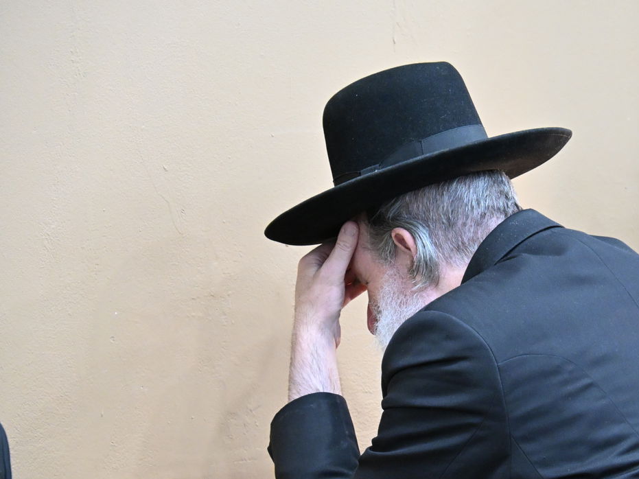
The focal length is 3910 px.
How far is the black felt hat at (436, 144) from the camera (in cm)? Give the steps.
Edges: (264, 235), (571, 131)
Real size ≈ 39.2 cm
Apparent size = √((571 − 264)² + (235 − 131)²) = 324 px
Depth = focal length × real size / apparent size = 3910 × 39.2 / 324 = 473.1 cm
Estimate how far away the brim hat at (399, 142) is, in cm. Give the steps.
Edges: (264, 236), (572, 132)
Real size ≈ 39.3 cm
Apparent size = √((572 − 264)² + (236 − 132)²) = 325 px
Depth = focal length × real size / apparent size = 3910 × 39.3 / 325 = 472.8 cm
